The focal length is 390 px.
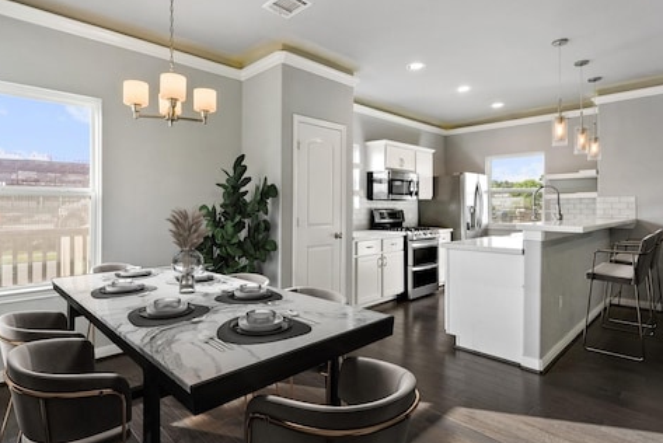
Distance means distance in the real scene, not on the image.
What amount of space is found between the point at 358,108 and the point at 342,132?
142 centimetres

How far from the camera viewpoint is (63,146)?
296cm

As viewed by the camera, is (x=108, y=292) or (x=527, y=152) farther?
(x=527, y=152)

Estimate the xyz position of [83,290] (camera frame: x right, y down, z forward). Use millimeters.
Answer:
(-1389, 387, 2069)

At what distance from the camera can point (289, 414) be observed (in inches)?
42.1

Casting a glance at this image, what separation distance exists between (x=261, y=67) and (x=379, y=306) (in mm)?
3162

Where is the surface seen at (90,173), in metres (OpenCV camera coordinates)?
(-2.03, -0.41, 3.10)

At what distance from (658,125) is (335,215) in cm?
396

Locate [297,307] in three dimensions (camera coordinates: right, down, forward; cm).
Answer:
(-17, 41, 184)

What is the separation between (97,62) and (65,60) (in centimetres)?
24

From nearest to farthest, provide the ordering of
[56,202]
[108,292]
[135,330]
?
[135,330] < [108,292] < [56,202]

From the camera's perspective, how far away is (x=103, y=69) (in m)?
3.10

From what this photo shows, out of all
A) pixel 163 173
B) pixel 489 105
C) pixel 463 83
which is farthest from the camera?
pixel 489 105

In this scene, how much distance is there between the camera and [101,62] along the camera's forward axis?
3.09 m

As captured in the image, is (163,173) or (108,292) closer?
(108,292)

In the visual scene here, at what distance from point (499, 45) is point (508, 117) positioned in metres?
2.93

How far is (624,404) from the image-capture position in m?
2.67

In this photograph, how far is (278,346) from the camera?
1322mm

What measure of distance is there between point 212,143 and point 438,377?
2923mm

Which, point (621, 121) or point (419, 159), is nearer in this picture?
point (621, 121)

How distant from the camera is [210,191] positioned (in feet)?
12.6

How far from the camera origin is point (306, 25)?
326 centimetres

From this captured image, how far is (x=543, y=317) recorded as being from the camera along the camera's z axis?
3.15m
